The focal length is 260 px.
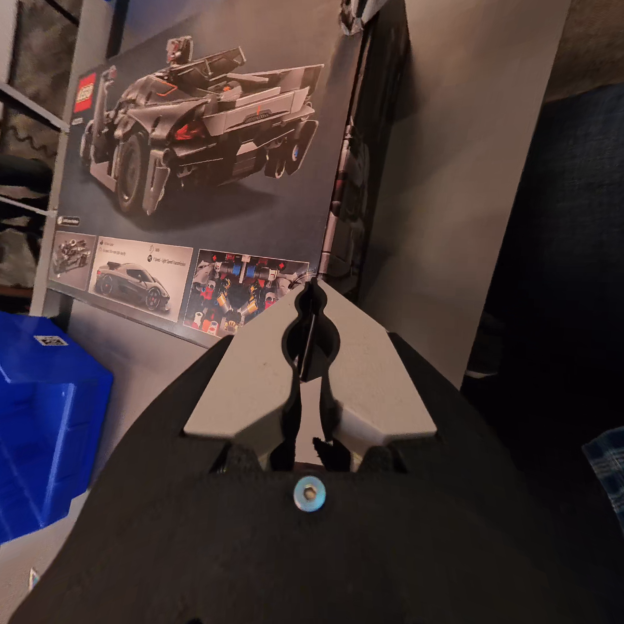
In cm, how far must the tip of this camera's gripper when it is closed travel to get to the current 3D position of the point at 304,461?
16.0

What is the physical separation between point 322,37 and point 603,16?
3.524 ft

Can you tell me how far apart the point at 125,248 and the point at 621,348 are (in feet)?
1.304

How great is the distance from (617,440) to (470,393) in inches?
3.50

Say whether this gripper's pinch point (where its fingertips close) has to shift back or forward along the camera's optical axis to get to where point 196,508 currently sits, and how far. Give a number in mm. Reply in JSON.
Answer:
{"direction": "back", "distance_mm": 104}

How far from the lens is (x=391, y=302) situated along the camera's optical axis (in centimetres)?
19.7

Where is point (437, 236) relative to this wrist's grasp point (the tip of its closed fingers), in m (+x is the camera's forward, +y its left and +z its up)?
(0.033, -0.088, 0.038)

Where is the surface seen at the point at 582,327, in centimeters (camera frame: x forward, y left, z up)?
(18.7, -19.4, -1.1)

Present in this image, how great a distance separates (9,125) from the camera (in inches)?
116.04

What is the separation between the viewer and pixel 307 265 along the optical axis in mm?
154

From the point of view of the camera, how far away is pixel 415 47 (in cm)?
19.9

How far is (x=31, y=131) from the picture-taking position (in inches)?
104.11

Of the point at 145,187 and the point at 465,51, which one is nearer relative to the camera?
the point at 465,51

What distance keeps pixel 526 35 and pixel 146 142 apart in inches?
11.76

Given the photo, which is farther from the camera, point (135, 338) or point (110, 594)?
point (135, 338)

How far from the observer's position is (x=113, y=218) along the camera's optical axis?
25.7 centimetres

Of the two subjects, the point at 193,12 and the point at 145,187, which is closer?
the point at 145,187

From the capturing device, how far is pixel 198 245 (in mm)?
199

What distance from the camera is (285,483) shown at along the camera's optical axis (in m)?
0.051

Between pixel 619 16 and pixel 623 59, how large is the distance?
0.375 feet

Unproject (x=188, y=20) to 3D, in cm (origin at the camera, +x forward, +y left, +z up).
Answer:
(22.1, 10.5, 24.5)

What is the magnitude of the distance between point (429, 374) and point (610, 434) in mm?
198

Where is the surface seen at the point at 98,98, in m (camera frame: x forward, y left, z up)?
(0.287, 0.235, 0.235)

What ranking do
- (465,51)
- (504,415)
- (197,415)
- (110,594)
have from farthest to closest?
(504,415)
(465,51)
(197,415)
(110,594)

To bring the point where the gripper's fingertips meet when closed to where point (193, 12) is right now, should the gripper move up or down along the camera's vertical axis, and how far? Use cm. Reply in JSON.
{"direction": "up", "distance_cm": 36.4}

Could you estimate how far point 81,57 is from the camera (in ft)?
1.595

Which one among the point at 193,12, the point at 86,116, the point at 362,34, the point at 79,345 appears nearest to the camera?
the point at 362,34
